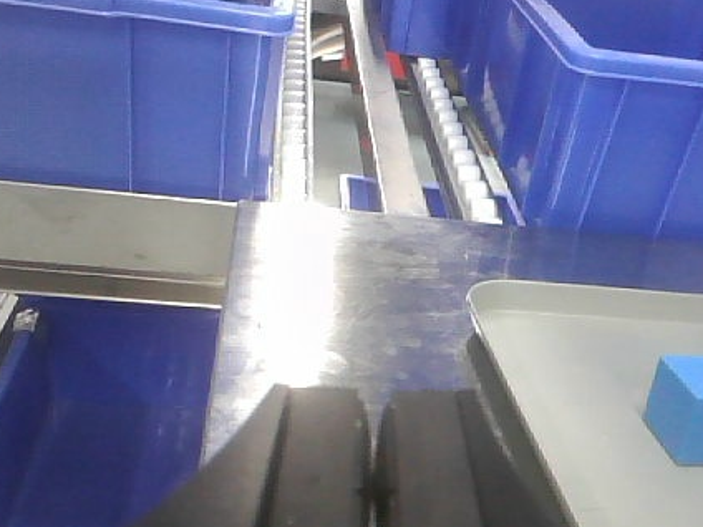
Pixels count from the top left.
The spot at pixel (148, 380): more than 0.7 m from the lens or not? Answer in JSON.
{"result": true}

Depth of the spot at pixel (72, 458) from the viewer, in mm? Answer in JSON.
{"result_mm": 1287}

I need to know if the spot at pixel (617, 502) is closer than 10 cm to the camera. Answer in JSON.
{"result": false}

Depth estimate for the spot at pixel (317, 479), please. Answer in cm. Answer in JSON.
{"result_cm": 9.5}

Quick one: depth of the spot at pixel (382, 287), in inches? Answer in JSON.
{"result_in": 19.2}

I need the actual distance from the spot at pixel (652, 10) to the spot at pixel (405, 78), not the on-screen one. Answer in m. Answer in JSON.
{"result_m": 0.298}

